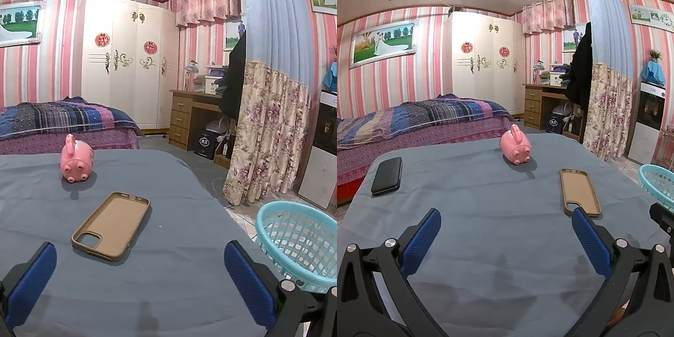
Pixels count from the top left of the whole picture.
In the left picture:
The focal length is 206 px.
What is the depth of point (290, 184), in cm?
143.7
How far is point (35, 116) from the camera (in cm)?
120.1
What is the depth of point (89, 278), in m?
0.22
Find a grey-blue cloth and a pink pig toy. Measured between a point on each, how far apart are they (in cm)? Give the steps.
Grey-blue cloth: pixel (172, 281), depth ≈ 22.3 cm
Pink pig toy: pixel (75, 162), depth ≈ 41.4 cm
Gap across the image ≈ 23.3 cm
Depth gap = 41.4 − 22.3 = 19.1 cm
Total distance = √(gap across the image² + depth gap²) = √(23.3² + 19.1²) = 30.1 cm
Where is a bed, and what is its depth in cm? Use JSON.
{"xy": [22, 124], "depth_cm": 113.4}
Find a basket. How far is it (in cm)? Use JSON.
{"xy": [305, 247], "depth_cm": 36.3}
